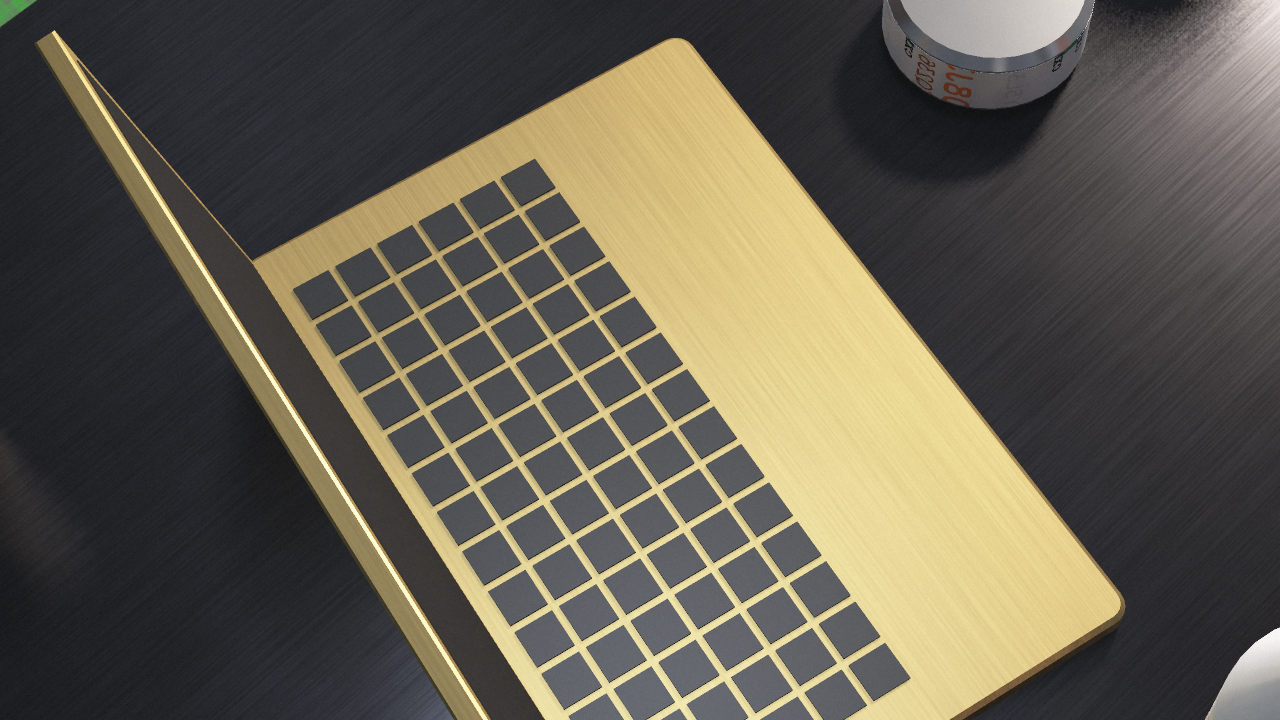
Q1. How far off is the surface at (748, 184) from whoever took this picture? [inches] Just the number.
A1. 38

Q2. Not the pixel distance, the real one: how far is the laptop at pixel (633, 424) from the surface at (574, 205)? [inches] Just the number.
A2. 4

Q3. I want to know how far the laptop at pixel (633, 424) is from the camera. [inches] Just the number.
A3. 36

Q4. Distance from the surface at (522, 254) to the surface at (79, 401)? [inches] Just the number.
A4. 7

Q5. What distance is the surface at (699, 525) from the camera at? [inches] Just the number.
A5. 36

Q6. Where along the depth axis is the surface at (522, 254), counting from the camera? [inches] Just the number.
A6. 38

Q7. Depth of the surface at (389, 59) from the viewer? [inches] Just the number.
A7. 40

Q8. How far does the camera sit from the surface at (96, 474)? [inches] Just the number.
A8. 37

